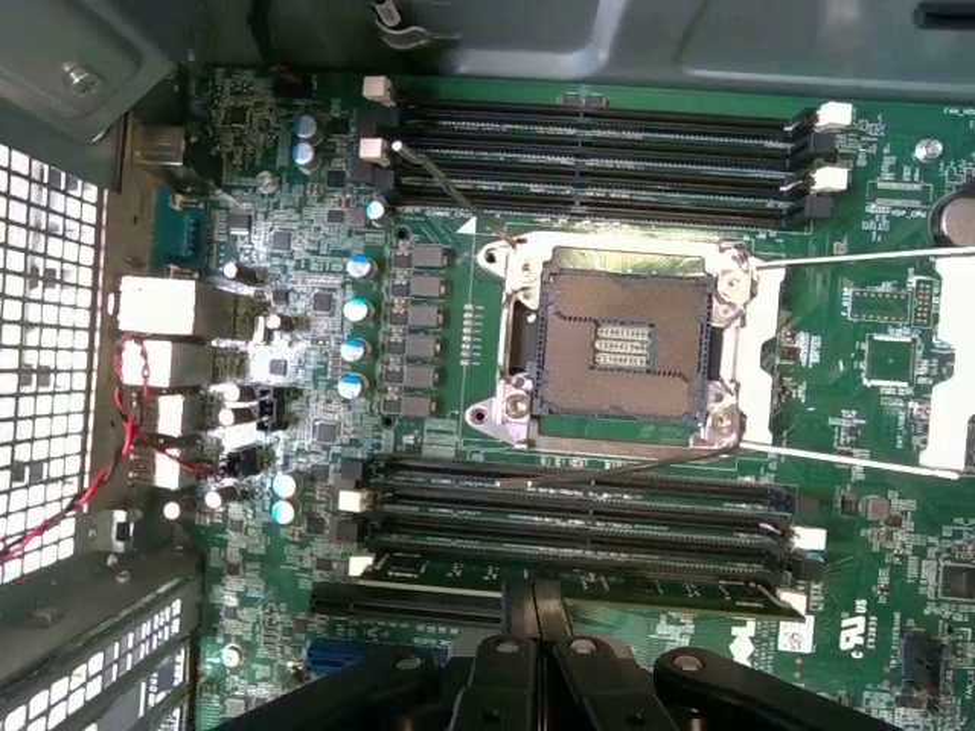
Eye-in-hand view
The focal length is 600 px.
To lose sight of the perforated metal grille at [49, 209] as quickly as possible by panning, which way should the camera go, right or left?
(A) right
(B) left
A
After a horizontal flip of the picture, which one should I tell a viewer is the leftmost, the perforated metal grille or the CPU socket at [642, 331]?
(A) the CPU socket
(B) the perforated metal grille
A
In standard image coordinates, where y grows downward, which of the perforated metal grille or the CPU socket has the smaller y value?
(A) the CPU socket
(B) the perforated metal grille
B
